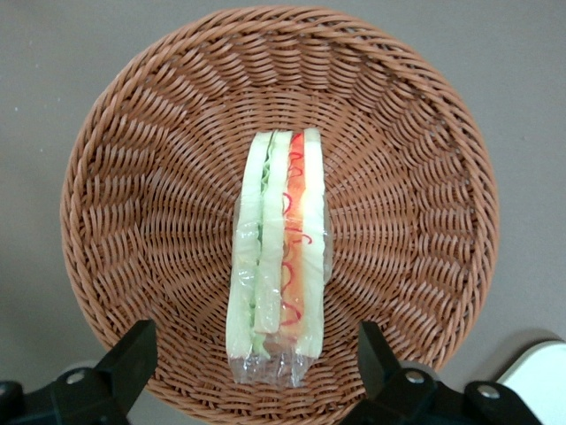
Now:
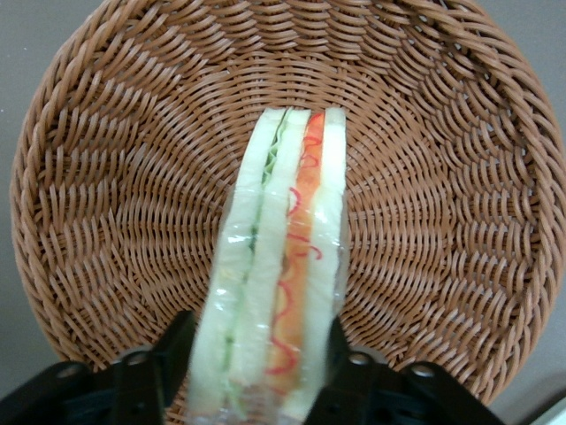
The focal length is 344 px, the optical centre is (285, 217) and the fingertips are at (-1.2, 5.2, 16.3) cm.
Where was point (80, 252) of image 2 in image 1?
[114, 260]
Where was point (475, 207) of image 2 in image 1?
[430, 197]
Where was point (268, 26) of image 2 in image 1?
[253, 69]
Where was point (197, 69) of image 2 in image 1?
[199, 105]
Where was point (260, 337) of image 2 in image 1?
[274, 299]
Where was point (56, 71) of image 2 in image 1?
[93, 117]
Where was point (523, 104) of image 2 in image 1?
[450, 117]
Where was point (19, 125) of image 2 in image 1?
[57, 160]
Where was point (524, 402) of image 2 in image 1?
[493, 359]
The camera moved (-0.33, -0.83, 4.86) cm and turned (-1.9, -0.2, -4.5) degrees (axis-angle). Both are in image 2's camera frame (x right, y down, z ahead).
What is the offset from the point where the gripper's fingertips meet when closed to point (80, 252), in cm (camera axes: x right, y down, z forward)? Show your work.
Same point in image 1: (114, 260)
Lens distortion: small
With the camera's turn undone = (114, 260) rotated by (1.9, 0.2, 4.5) degrees = (114, 235)
Parallax in x = 114 − 80 = 34 px
Pixels from centre = 114 − 285 = -171 px
Depth = (focal length × move right − pixels from centre × move ahead) ÷ parallax = (344 × (-0.33) − (-171) × 4.86) ÷ 34 = (-113.52 − (-831.06)) ÷ 34 = 717.54 ÷ 34 = 21.1 cm
Right of the camera = (x − centre x) × depth ÷ focal length = (80 − 285) × 21.1 ÷ 344 = -12.6 cm
Down from the camera = (y − centre y) × depth ÷ focal length = (252 − 217) × 21.1 ÷ 344 = 2.1 cm
From the fingertips = (right, down, depth) − fingertips = (-12.6, 2.1, 21.1) − (-1.2, 5.2, 16.3) = (-11.4, -3.1, 4.8) cm
Would the fingertips close on that exact spot? no
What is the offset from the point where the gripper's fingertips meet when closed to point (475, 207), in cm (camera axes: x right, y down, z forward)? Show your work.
Same point in image 1: (430, 197)
Lens distortion: small
With the camera's turn undone = (430, 197) rotated by (1.9, 0.2, 4.5) degrees = (433, 197)
Parallax in x = 433 − 475 = -42 px
Pixels from centre = 433 − 285 = 148 px
Depth = (focal length × move right − pixels from centre × move ahead) ÷ parallax = (344 × (-0.33) − 148 × 4.86) ÷ (-42) = (-113.52 − 719.28) ÷ (-42) = -832.8 ÷ (-42) = 19.8 cm
Right of the camera = (x − centre x) × depth ÷ focal length = (475 − 285) × 19.8 ÷ 344 = 10.9 cm
Down from the camera = (y − centre y) × depth ÷ focal length = (207 − 217) × 19.8 ÷ 344 = -0.6 cm
From the fingertips = (right, down, depth) − fingertips = (10.9, -0.6, 19.8) − (-1.2, 5.2, 16.3) = (12.1, -5.8, 3.5) cm
Would the fingertips close on that exact spot? no
